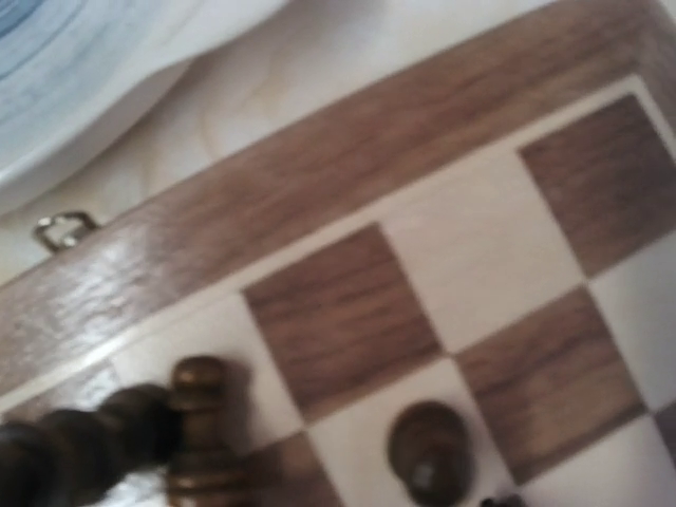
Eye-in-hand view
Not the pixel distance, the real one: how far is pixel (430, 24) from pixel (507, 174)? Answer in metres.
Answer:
0.055 metres
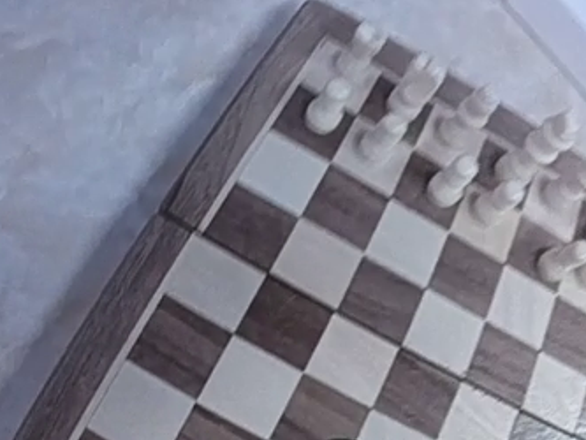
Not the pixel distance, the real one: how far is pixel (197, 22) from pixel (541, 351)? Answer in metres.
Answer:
0.237 metres
